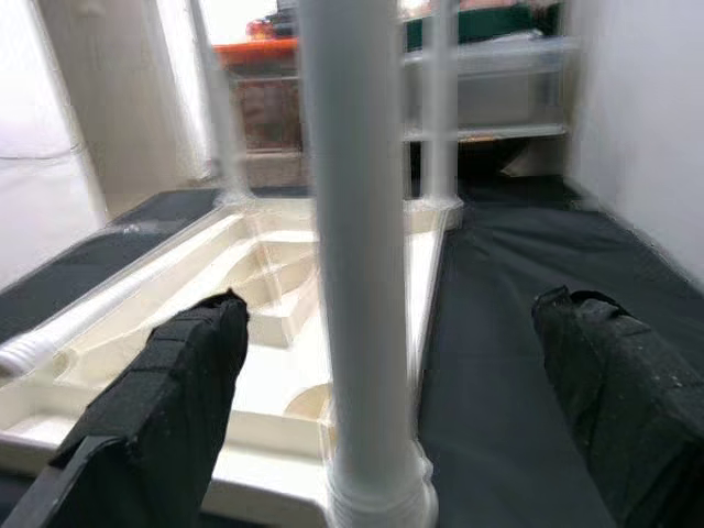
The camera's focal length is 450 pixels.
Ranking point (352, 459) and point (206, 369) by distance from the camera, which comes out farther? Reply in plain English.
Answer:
Comparing how far point (352, 459) and point (206, 369) are from the camera, the farther is point (352, 459).
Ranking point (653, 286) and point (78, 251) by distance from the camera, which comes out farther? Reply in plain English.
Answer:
Comparing how far point (653, 286) and point (78, 251) are from the camera, the farther is point (78, 251).
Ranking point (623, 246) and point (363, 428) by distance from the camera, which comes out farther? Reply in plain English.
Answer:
Comparing how far point (623, 246) and point (363, 428) are from the camera, the farther is point (623, 246).
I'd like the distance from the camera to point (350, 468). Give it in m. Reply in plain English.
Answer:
In camera coordinates, point (350, 468) has a depth of 0.206 m.
